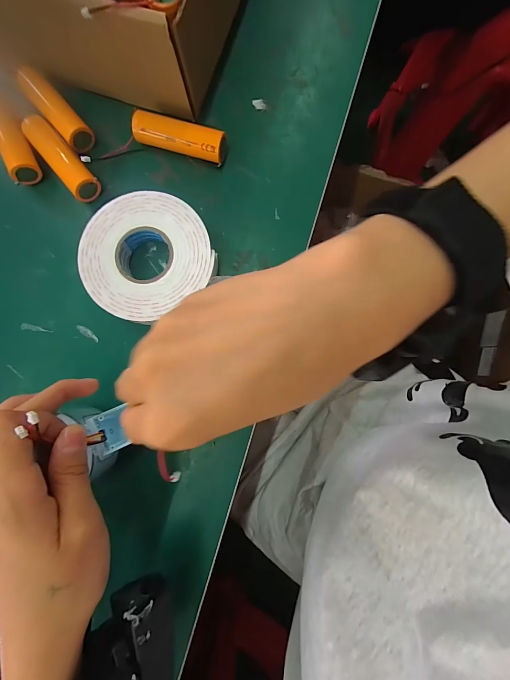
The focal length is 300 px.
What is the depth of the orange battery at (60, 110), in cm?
24.1
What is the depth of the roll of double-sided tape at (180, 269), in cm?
23.2
